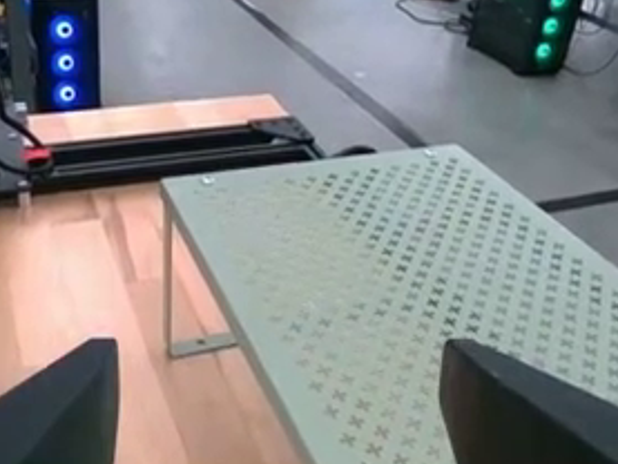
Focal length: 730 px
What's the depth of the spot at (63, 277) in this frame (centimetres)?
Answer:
60.3 centimetres.
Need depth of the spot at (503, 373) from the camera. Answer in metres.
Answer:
0.093 metres.
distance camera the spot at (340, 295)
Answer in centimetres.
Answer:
38.6 centimetres.
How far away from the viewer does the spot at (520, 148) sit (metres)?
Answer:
2.860 metres.
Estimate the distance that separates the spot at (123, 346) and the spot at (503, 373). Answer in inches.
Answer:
19.2 inches.
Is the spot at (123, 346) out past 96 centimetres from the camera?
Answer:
No.
